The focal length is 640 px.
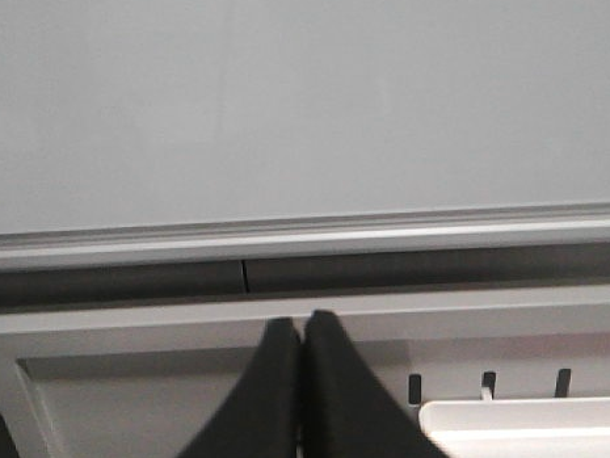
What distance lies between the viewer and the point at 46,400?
37.3cm

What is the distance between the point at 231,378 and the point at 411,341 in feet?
0.34

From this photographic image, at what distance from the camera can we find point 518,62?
264 mm

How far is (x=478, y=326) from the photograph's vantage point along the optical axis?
335mm

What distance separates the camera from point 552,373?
0.37 metres

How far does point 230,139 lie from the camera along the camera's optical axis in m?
0.28

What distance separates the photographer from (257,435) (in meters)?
0.08

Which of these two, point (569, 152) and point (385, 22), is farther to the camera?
point (569, 152)

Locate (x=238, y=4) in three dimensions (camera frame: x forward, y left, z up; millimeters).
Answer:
(250, 27, 89)

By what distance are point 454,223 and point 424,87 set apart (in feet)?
0.24

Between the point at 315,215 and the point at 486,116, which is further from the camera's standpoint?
the point at 315,215

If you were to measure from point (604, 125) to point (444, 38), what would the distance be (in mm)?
82

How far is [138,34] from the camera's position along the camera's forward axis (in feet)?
0.84

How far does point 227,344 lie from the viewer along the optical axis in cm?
33.9

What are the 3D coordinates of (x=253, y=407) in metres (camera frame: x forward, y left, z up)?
(0.083, 0.006, -0.022)

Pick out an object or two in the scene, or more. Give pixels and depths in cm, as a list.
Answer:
- white tray (563, 424): 37.5 cm

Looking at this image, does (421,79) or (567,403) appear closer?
(421,79)

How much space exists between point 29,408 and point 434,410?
22.7 cm
